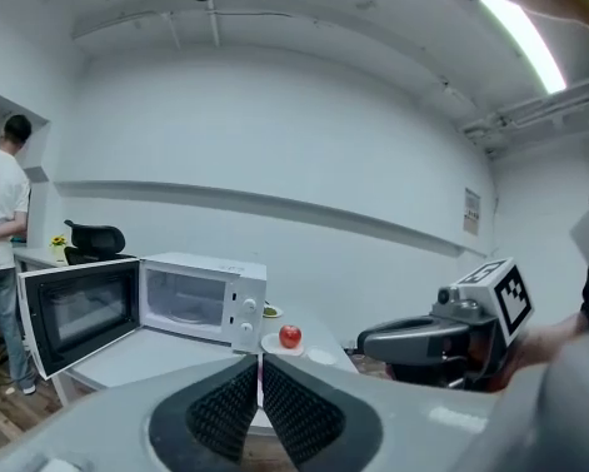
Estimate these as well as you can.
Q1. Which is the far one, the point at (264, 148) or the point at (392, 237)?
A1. the point at (392, 237)

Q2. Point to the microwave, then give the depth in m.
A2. (203, 298), 0.78 metres

